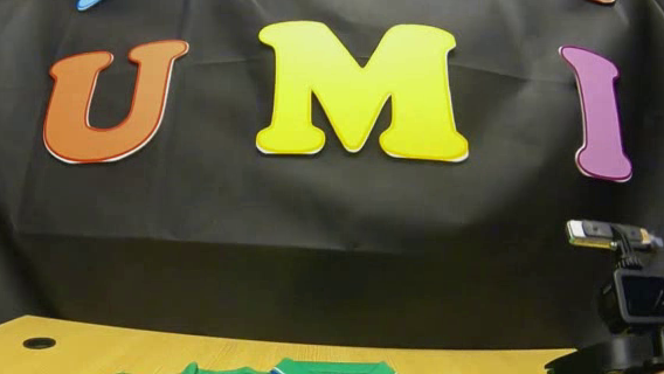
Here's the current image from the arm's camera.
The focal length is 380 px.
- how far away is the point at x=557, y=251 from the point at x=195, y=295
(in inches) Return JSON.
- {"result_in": 25.3}
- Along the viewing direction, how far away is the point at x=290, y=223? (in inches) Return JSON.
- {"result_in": 22.0}
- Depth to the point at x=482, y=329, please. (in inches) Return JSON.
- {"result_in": 22.3}
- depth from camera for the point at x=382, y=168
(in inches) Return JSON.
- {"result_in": 22.8}
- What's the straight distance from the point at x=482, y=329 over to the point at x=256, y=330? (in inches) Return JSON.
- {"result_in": 15.3}
